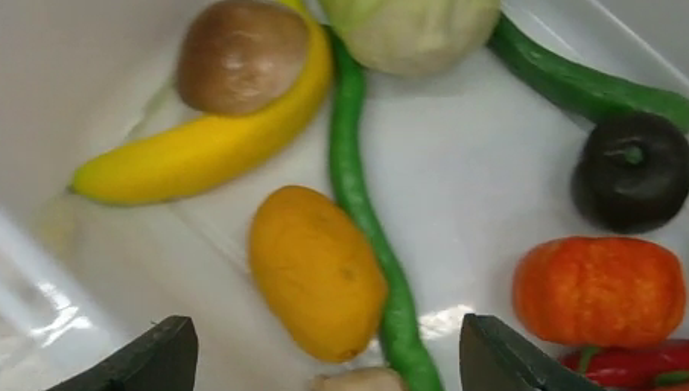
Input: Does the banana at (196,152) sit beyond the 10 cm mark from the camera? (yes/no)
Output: Yes
